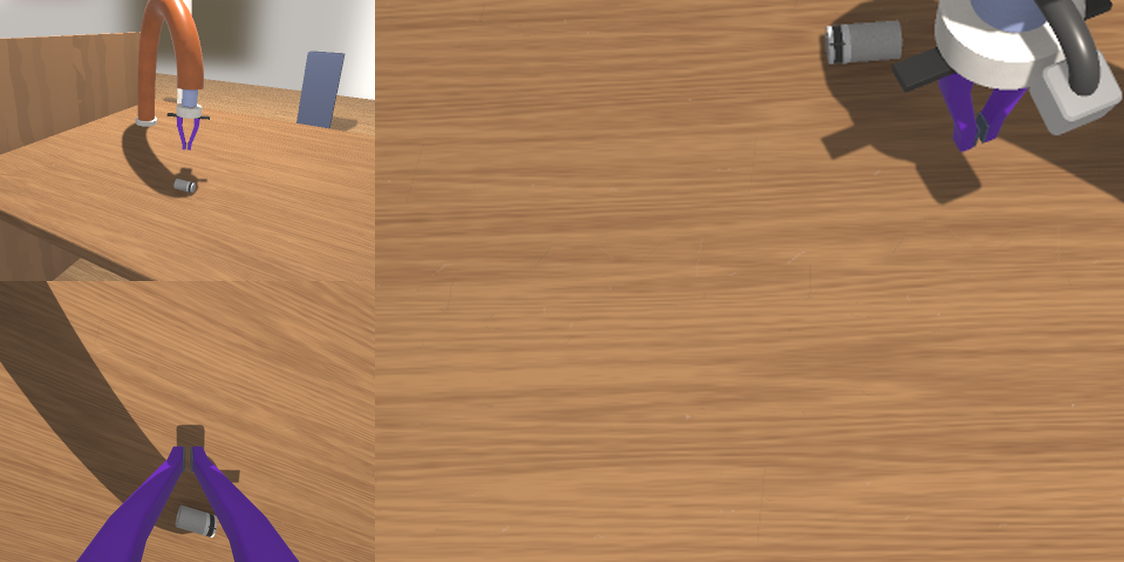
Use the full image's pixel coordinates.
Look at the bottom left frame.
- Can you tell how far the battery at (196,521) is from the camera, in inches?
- The camera is 7.6 inches from the battery at (196,521).
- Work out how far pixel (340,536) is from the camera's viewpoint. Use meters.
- The camera is 0.221 meters from pixel (340,536).
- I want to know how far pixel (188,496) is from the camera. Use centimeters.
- About 21.0 centimeters.
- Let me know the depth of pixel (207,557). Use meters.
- Estimated at 0.240 meters.
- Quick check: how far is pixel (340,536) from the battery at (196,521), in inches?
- Just about 8.6 inches.
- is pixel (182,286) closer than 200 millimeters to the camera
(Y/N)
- Y
